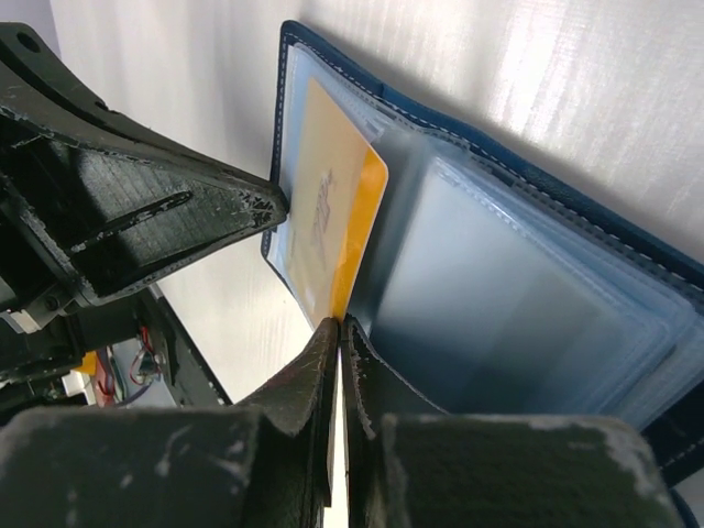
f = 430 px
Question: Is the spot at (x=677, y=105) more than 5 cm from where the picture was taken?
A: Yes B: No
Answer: A

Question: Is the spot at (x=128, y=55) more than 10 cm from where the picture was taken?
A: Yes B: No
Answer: A

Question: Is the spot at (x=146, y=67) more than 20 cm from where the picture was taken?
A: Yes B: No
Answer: A

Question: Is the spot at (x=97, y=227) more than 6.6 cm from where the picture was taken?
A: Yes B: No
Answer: A

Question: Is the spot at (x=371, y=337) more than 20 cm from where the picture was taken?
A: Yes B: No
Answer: B

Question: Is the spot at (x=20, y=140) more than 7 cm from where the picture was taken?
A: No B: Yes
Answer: B

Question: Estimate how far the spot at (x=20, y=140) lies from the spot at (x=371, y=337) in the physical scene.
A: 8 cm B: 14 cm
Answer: B

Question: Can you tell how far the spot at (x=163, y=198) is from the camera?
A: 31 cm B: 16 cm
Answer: B

